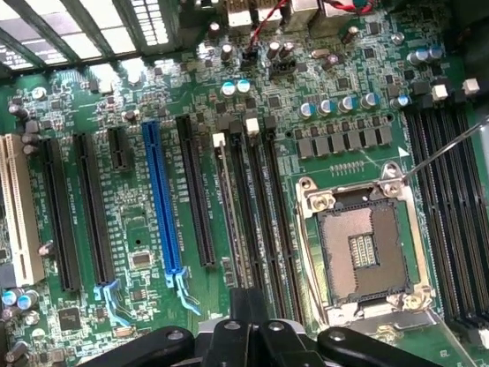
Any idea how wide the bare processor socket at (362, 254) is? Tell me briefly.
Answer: The physical width of the bare processor socket at (362, 254) comes out to 4.9 cm.
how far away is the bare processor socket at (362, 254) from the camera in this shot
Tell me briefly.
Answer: The estimated depth of the bare processor socket at (362, 254) from the camera is 21.6 cm.
